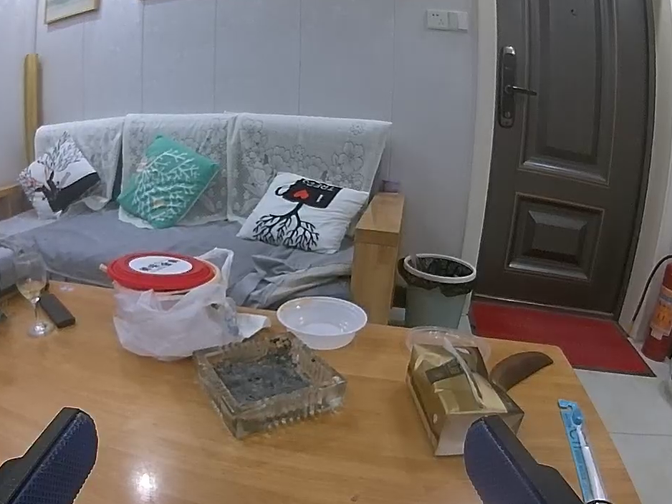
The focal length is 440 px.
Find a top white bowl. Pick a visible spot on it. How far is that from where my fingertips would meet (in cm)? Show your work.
Where the fingertips would meet: at (280, 410), depth: about 12.9 cm
Top white bowl: at (328, 323), depth: about 76.6 cm
Forward = object depth - fingertip depth = 76.6 - 12.9 = 63.7 cm
Right of the fingertips: about 8.9 cm
Down from the fingertips: about 2.4 cm
Total distance = sqrt(forward^2 + right^2 + down^2) = sqrt(63.7^2 + 8.9^2 + 2.4^2) = 64.4 cm
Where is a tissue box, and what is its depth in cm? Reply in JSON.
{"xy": [448, 397], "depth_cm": 46.8}
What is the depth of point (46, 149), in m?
2.060
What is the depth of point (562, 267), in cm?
190.1
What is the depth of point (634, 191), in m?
1.645
